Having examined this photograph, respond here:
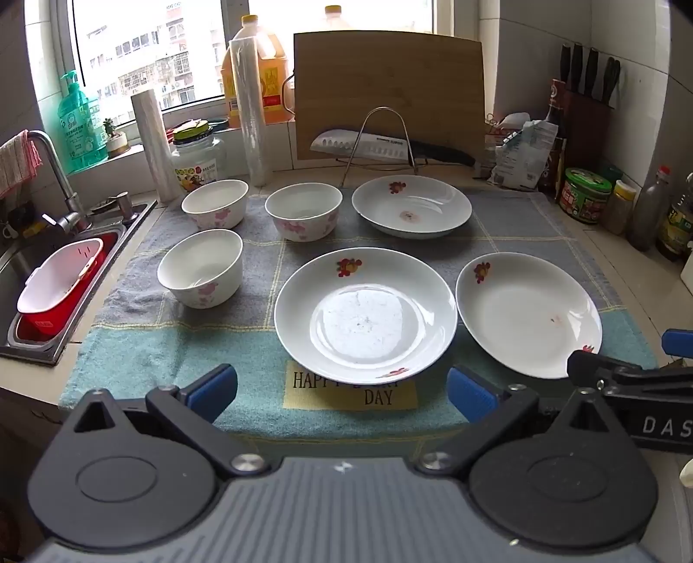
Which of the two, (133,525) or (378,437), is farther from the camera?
(378,437)

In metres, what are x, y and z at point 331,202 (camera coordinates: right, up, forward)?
(-0.017, 0.129, 0.461)

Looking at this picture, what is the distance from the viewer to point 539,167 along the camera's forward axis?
512mm

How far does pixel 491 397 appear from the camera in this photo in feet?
0.324

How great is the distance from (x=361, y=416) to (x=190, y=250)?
29.3 centimetres

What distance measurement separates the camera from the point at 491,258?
0.365 m

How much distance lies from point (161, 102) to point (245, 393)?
0.785 metres

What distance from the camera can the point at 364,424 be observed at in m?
0.258

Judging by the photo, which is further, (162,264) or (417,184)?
(417,184)

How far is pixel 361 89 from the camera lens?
49.2cm

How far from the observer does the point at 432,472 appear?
57 millimetres

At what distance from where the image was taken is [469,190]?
557 mm

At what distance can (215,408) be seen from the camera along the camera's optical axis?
0.115 m

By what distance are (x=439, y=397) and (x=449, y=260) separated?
0.663 feet

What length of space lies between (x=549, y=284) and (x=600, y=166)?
433 millimetres

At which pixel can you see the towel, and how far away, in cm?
(143, 347), 32.2 cm

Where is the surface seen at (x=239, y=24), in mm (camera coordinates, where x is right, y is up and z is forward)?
(-223, 577, 491)

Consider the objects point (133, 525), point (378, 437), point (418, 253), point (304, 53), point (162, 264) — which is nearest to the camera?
point (133, 525)
